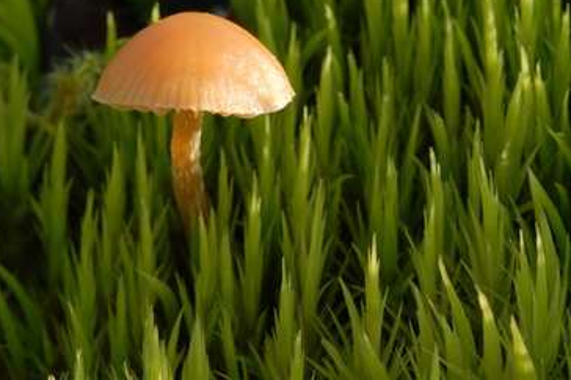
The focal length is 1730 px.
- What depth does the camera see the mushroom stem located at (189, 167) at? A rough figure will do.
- 17cm.
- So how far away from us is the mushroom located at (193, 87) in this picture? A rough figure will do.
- 16cm.
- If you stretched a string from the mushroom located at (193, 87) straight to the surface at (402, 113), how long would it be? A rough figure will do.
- 3cm.
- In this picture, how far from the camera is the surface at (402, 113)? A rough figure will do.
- 18cm.
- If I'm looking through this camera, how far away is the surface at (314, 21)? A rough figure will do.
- 19cm.
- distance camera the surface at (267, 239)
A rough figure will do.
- 17cm.
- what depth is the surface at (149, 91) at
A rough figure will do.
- 16cm.
